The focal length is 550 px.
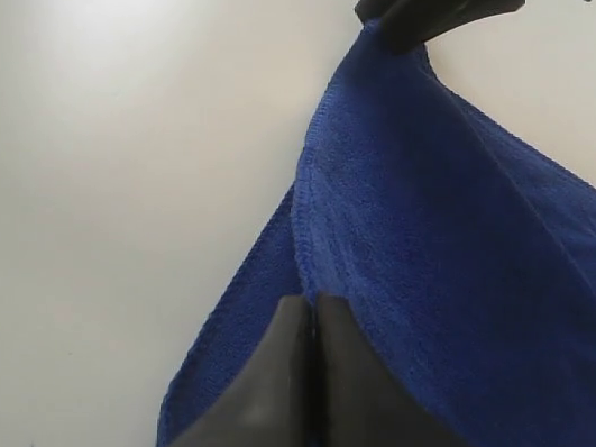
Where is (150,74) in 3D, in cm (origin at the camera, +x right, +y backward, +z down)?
(-7.2, -26.7, -7.3)

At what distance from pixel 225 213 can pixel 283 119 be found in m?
0.067

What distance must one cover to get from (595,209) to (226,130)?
0.225 metres

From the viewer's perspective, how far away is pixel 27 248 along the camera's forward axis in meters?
0.211

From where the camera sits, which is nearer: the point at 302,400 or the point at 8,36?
the point at 302,400

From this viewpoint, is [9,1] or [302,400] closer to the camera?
[302,400]

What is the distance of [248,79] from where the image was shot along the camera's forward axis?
289 mm

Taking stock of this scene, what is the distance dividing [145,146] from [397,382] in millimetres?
192

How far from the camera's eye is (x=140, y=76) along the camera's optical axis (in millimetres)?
265

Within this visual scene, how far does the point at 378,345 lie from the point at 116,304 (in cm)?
10.5

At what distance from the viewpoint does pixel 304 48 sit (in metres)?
0.315

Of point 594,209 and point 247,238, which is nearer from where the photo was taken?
point 247,238

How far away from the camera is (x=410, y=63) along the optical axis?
31.5cm

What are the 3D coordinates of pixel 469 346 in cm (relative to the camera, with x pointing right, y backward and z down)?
(7.7, -25.2, 5.5)

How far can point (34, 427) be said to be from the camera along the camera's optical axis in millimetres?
186

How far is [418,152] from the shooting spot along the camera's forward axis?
0.294m

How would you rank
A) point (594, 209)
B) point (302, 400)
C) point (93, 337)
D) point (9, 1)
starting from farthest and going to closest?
1. point (594, 209)
2. point (9, 1)
3. point (93, 337)
4. point (302, 400)

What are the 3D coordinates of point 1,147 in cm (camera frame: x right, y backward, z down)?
(-11.9, -22.5, -3.1)

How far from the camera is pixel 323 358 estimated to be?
0.093 m

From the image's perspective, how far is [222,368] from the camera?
0.206 m

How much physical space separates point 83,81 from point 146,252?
8.9cm

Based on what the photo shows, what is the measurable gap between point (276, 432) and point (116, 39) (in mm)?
246

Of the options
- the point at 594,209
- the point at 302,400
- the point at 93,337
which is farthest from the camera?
the point at 594,209
